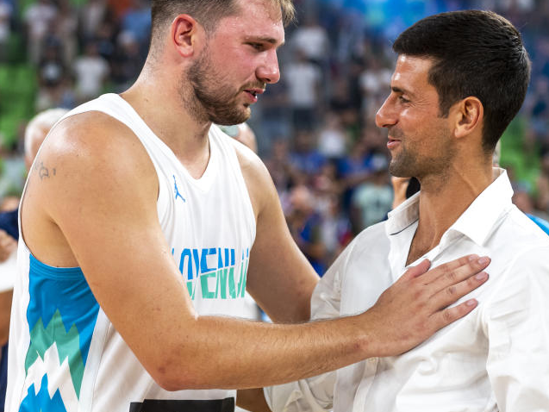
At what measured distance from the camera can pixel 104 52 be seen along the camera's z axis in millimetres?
14818

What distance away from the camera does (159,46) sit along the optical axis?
2.54 metres

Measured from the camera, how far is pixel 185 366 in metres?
2.17

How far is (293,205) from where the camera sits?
9875 mm

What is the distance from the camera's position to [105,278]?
218 cm

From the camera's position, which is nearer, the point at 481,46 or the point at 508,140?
the point at 481,46

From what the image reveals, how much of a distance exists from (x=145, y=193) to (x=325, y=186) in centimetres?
978

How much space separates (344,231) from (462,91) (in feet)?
31.3

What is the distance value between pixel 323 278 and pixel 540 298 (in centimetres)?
81

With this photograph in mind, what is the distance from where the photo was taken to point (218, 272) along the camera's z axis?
2.51 metres

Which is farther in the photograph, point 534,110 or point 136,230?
point 534,110

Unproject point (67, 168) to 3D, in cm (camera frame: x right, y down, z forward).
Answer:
(-51, -9, 224)

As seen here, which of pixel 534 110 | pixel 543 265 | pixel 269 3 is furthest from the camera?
pixel 534 110

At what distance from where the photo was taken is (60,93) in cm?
1392

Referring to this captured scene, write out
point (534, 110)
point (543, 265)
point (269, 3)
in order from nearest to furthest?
point (543, 265) → point (269, 3) → point (534, 110)

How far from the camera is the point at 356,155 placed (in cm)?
1278

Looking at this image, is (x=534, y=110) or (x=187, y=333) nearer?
(x=187, y=333)

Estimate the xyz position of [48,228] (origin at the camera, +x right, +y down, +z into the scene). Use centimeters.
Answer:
(-59, 6, 236)

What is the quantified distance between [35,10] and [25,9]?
0.83 metres

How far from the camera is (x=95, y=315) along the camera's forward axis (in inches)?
93.6

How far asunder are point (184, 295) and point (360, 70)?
1352cm

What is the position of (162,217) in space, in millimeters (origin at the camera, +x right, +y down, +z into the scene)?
(-288, 30, 2324)

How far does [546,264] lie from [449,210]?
371mm
